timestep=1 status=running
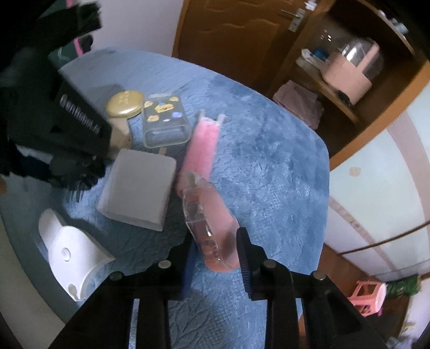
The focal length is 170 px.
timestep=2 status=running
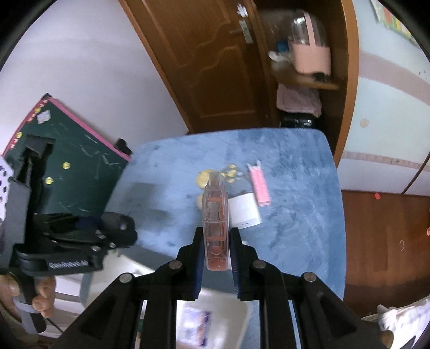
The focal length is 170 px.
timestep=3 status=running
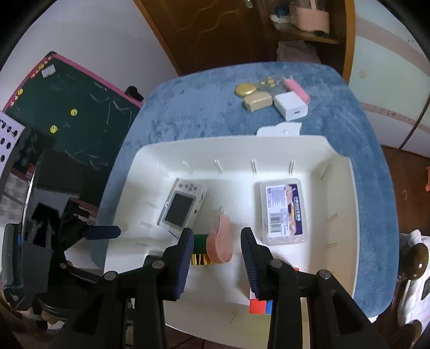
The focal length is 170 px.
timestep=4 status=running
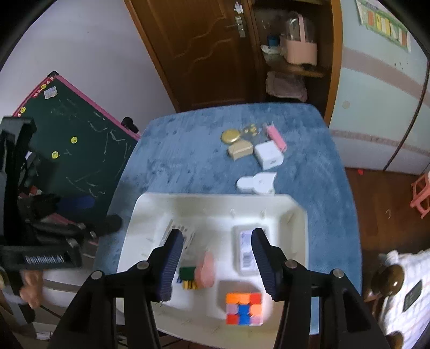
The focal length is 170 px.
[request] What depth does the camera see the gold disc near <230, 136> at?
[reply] 17.5 in
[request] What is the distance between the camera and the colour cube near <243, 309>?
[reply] 7.9 in
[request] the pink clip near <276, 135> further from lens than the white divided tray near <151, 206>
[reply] yes
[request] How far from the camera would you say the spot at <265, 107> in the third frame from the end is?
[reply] 48.3 in
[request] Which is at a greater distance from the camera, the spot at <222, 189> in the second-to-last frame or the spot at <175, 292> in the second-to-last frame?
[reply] the spot at <222, 189> in the second-to-last frame
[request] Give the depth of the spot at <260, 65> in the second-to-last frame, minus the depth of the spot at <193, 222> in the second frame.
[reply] 2.2 in
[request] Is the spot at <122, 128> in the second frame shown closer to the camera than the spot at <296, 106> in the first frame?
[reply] no
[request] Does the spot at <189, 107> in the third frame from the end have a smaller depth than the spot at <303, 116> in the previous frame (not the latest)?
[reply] no
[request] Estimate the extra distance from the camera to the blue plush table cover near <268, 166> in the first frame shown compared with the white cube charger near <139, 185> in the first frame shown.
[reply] 3.1 in
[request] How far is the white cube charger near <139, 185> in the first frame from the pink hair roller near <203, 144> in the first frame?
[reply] 2.8 in
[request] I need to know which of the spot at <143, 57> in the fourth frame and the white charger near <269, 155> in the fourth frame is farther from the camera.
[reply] the spot at <143, 57> in the fourth frame
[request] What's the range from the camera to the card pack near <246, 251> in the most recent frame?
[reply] 10.6 in
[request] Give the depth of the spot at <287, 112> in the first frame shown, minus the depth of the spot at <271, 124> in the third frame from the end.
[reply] -42.6 in
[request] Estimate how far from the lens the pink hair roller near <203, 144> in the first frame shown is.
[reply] 6.0 in
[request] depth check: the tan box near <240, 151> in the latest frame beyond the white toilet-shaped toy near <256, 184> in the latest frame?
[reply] yes
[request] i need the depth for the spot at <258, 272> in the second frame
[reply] 2.8 in
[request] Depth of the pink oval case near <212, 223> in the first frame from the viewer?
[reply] 4.3 in
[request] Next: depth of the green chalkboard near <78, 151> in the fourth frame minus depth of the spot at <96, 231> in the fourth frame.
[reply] 14.1 in
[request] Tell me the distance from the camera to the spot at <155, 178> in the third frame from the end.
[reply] 18.4 in
